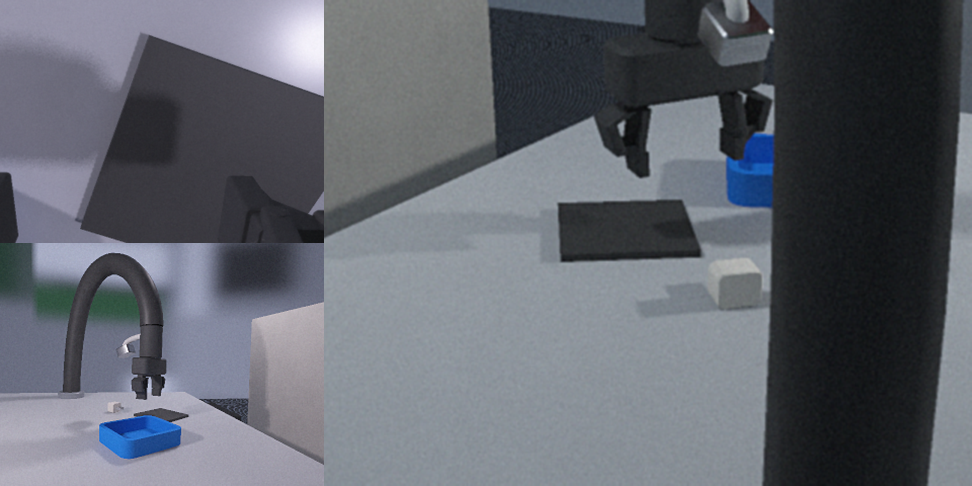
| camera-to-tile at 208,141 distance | 16.4 centimetres |
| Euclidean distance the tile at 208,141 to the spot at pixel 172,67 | 3.8 centimetres |
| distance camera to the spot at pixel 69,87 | 15.7 centimetres |
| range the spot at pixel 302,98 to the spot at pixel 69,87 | 10.0 centimetres |
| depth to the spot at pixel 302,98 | 15.9 centimetres |
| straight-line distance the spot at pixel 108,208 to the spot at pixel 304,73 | 10.8 centimetres |
